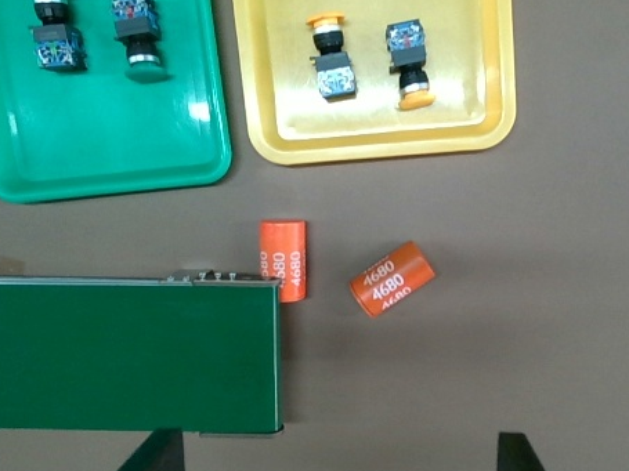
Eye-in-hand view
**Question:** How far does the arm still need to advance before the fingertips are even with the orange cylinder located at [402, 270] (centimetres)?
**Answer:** 38.2 centimetres

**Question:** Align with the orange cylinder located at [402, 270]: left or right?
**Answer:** right

